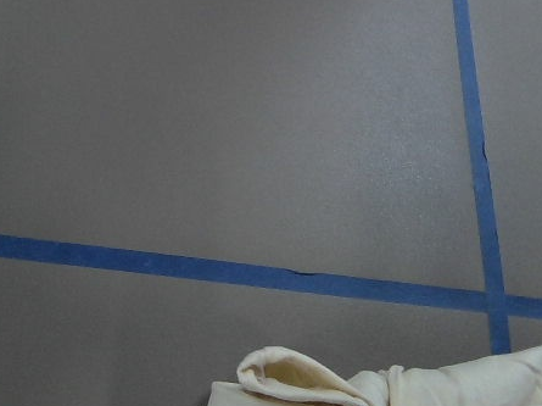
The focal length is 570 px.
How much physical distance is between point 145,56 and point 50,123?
0.062 meters

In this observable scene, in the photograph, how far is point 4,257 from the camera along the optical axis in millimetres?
249

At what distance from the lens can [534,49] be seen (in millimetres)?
345

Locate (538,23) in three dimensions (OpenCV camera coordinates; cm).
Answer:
(16.8, -11.3, 35.4)

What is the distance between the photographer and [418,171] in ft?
0.985

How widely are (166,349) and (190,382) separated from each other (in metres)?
0.017

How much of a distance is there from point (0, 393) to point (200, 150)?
13.7 centimetres

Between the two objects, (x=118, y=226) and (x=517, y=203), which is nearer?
(x=118, y=226)

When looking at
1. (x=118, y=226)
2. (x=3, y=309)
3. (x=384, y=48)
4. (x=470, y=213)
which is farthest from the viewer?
(x=384, y=48)

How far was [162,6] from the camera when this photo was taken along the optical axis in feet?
1.026

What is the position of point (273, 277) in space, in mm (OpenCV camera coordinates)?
(1, 34, 265)

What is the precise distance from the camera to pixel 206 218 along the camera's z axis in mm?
271

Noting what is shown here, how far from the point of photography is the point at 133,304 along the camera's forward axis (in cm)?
25.0

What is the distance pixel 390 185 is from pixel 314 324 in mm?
83

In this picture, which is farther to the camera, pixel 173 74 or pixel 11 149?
pixel 173 74

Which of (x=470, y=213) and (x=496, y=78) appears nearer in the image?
(x=470, y=213)

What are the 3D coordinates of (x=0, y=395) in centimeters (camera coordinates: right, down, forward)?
(-10.8, 7.7, 22.8)

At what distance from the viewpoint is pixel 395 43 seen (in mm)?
330

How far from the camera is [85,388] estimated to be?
234 millimetres

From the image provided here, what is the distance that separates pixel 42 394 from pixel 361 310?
0.464ft

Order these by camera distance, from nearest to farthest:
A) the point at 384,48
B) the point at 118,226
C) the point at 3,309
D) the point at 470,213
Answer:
1. the point at 3,309
2. the point at 118,226
3. the point at 470,213
4. the point at 384,48

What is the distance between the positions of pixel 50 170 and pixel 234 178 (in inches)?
3.46

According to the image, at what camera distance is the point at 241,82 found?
303 millimetres
